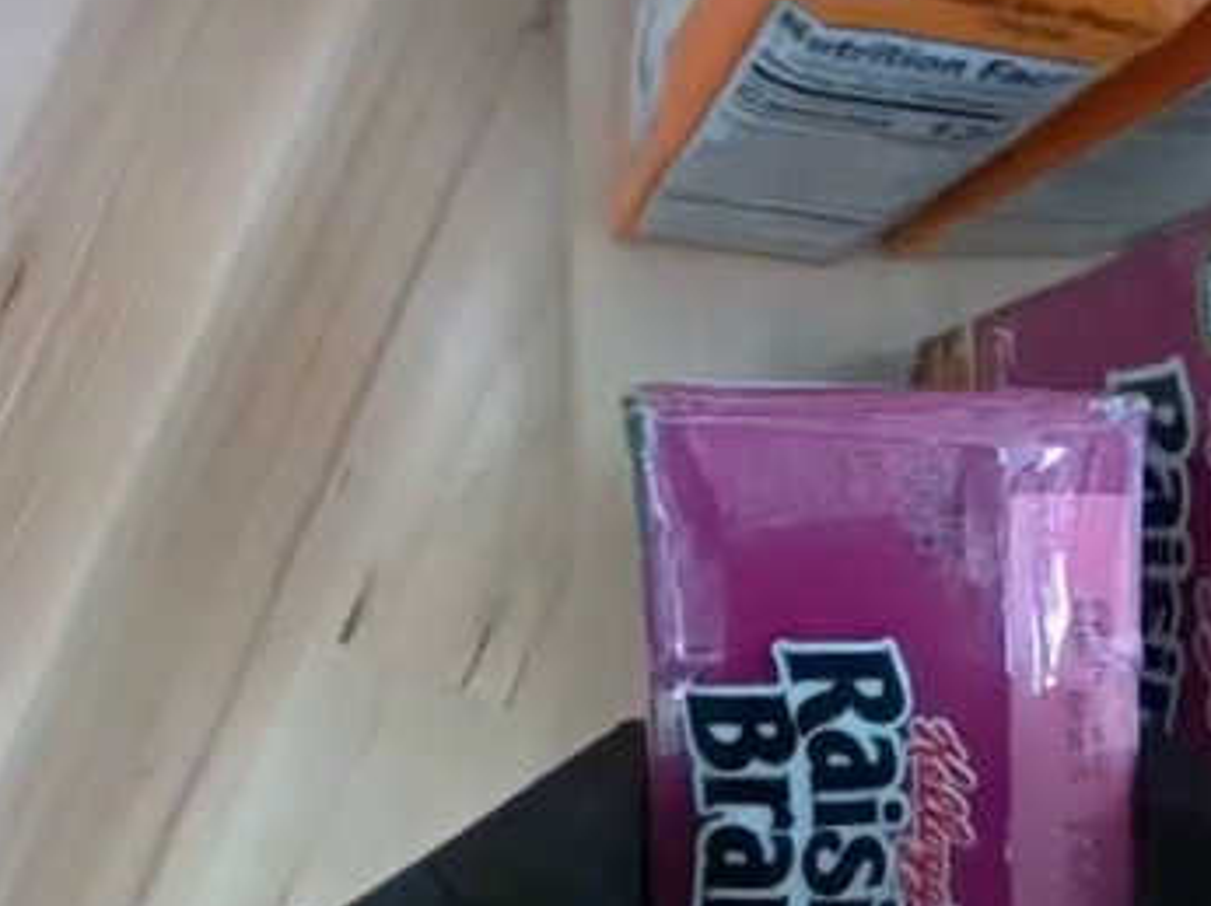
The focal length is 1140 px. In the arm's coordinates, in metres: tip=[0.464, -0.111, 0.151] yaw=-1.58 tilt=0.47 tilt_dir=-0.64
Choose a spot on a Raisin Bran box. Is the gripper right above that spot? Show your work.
Raisin Bran box: pixel (890, 526)
Spot straight below the gripper: (883, 771)
Gap right in the image ≈ -0.006 m
Gap up in the image ≈ 0.023 m
Image right, in the arm's axes = (cos(yaw), sin(yaw)) = (cos(-1.58), sin(-1.58)) = (-0.009, -1.000)
Image up, in the arm's axes = (-sin(yaw), cos(yaw)) = (1.000, -0.009)
Move = gap right * image right + gap up * image up = -0.006 * (-0.009, -1.000) + 0.023 * (1.000, -0.009) = (0.023, 0.006) m
Goal = tip + move = (0.464, -0.111) + (0.023, 0.006) = (0.487, -0.105) m
Distance to move = sqrt(0.023^2 + 0.006^2) = 0.024 m
Lined up (within 0.02 m)? 0.024 >= 0.02, so no
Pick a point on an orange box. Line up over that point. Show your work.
Orange box: pixel (845, 64)
Spot straight below the gripper: (883, 771)
Gap right in the image ≈ -0.001 m
Gap up in the image ≈ 0.073 m
Image right, in the arm's axes = (cos(yaw), sin(yaw)) = (cos(-1.58), sin(-1.58)) = (-0.009, -1.000)
Image up, in the arm's axes = (-sin(yaw), cos(yaw)) = (1.000, -0.009)
Move = gap right * image right + gap up * image up = -0.001 * (-0.009, -1.000) + 0.073 * (1.000, -0.009) = (0.073, 0.000) m
Goal = tip + move = (0.464, -0.111) + (0.073, 0.000) = (0.537, -0.111) m
Distance to move = sqrt(0.073^2 + 0.000^2) = 0.073 m
Lined up to begin with (within 0.02 m)? 0.073 >= 0.02, so no
